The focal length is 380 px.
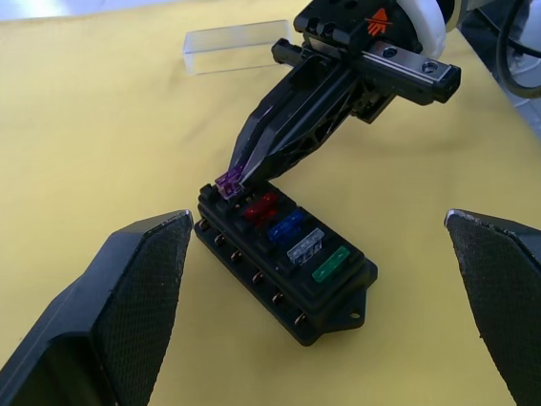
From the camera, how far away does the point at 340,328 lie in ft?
0.526

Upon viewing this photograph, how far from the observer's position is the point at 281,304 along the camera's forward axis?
0.552ft

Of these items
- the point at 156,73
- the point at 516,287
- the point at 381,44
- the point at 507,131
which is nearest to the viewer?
the point at 516,287

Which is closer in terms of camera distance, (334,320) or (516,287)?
(516,287)

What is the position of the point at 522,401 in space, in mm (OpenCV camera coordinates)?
(49, 39, 71)

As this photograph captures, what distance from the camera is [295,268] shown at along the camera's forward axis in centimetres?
15.8

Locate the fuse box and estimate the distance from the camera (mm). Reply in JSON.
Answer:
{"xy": [285, 262], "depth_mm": 160}

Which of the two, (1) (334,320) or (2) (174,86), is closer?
(1) (334,320)

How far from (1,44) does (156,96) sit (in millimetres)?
260

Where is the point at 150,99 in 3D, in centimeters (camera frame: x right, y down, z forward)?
(-9.9, -8.5, 30.6)

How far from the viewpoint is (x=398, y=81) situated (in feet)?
0.491

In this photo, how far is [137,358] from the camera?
2.78 inches

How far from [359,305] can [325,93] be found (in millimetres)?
95

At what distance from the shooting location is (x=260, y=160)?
16.7cm

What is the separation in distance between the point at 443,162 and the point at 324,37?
109 millimetres

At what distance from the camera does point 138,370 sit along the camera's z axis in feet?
0.232

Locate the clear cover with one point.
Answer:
[233,47]

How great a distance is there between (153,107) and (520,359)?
0.289m

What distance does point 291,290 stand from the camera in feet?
0.512
